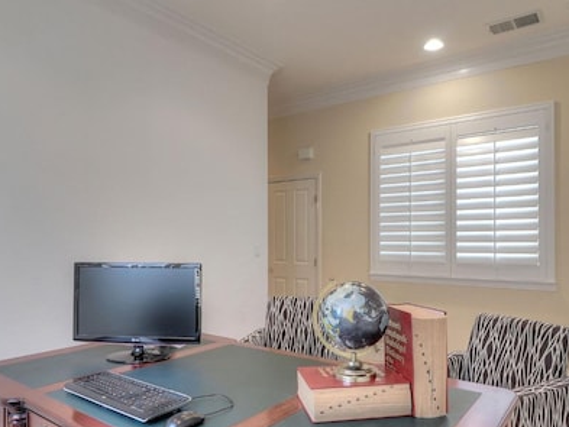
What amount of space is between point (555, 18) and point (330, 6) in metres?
1.78

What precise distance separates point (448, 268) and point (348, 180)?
1491 mm

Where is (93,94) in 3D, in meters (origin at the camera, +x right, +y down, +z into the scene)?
(-1.28, -0.79, 2.98)

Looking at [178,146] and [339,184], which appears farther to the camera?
[339,184]

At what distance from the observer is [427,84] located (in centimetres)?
440

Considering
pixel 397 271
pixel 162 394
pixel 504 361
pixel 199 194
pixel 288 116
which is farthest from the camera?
pixel 288 116

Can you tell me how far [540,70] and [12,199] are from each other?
13.7 feet

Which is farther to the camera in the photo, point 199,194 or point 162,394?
point 199,194

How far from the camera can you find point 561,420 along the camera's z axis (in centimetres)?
187

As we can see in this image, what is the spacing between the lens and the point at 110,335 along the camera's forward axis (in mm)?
1878

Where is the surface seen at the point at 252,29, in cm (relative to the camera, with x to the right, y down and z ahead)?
(-26, -151, 366)

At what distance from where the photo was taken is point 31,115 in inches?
105

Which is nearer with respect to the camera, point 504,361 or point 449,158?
point 504,361

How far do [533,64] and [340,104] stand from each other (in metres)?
1.97

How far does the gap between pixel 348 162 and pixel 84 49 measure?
2899 mm

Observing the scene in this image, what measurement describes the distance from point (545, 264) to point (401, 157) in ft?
5.57

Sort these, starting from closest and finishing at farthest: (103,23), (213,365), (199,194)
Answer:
(213,365) → (103,23) → (199,194)

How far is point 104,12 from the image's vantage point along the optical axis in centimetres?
306

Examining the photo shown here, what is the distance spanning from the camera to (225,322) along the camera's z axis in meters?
3.81

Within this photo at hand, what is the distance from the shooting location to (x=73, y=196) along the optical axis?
9.30 ft

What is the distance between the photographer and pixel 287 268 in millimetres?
5440

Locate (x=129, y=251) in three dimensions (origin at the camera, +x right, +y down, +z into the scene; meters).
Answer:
(-1.11, 0.28, 3.11)

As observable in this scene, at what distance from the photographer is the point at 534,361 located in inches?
81.5
